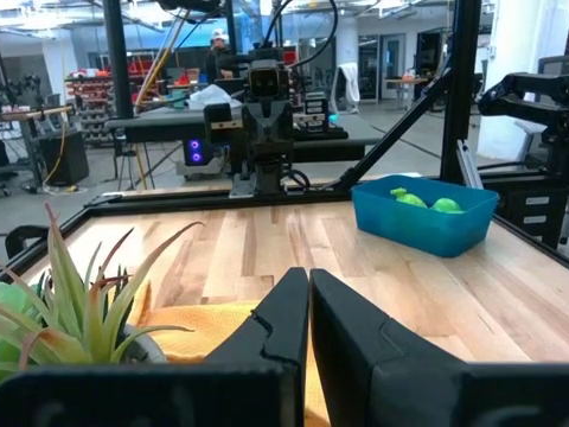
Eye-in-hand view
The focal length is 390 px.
From this vantage point, how far off is pixel (372, 248)? No need to be exact. Answer: Maybe 23 inches.
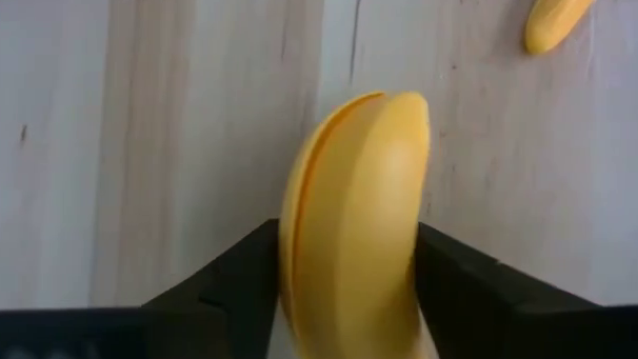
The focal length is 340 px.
From this vantage point, how far off is pixel (486, 230)? No need to be exact. Answer: Maybe 4 inches.
